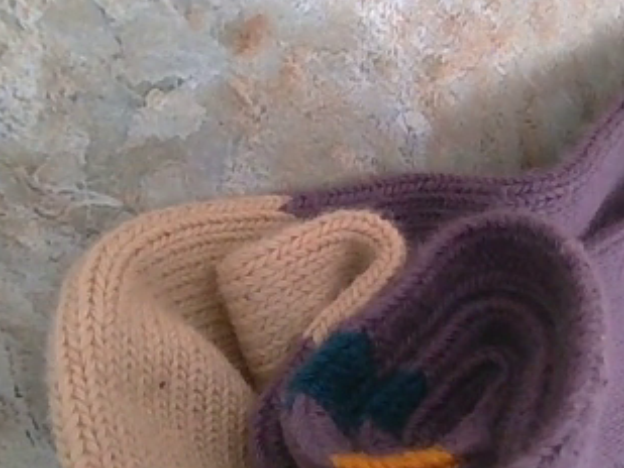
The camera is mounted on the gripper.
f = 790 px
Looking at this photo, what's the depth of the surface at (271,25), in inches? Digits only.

3.6

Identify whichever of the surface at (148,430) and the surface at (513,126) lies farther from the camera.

surface at (513,126)

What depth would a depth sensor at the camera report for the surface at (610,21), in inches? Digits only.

4.6

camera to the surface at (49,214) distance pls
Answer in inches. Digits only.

3.3

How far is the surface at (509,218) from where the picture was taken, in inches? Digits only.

3.3

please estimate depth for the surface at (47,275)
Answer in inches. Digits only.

3.4

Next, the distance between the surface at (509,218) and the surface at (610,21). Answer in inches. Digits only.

2.0

